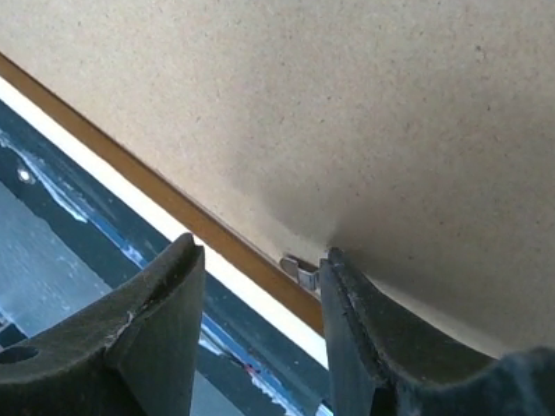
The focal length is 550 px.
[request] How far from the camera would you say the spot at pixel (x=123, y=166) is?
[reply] The depth is 19.4 cm.
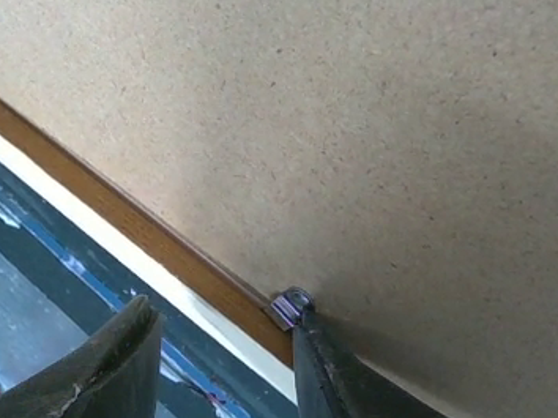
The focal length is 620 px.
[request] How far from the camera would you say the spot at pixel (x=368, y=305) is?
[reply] The depth is 13.1 cm.
